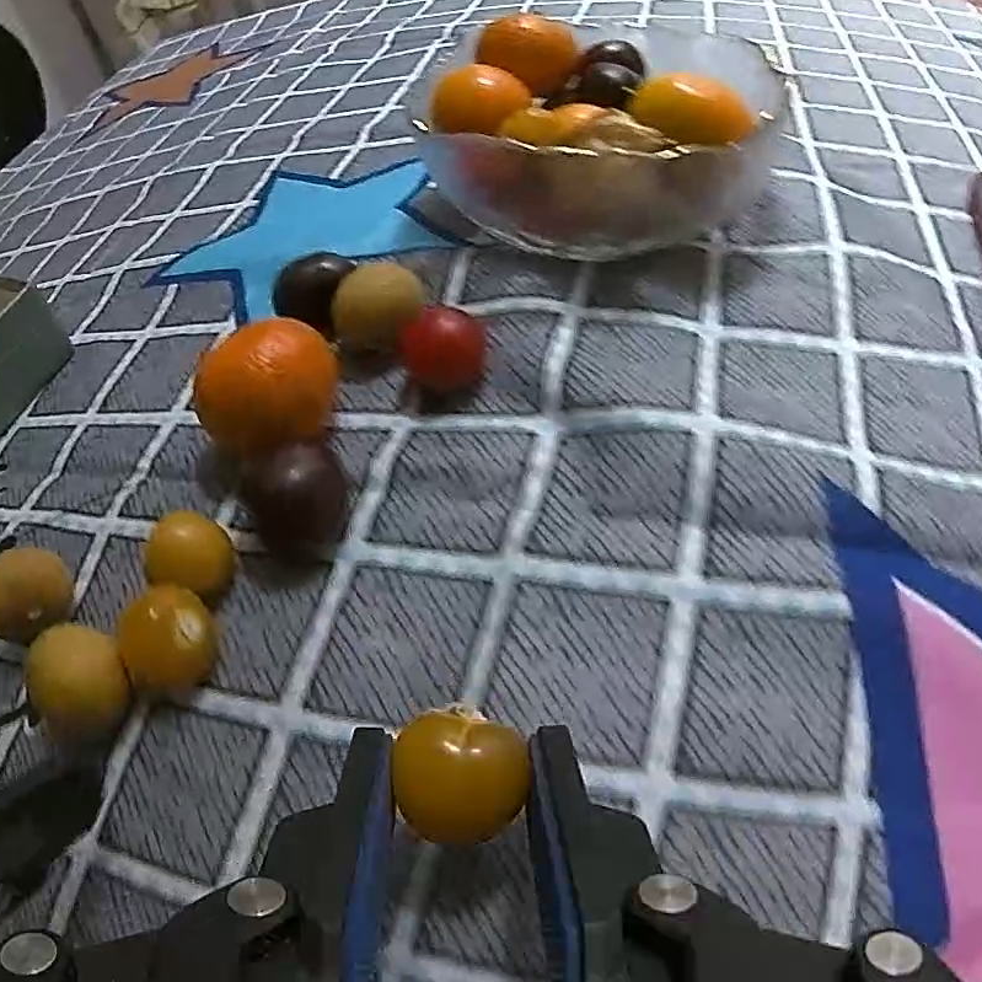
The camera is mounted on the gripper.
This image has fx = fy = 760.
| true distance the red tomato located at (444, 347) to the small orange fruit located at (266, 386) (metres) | 0.05 |
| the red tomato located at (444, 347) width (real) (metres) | 0.02 |
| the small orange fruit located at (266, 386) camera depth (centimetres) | 18 |
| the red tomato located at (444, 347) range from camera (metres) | 0.19 |
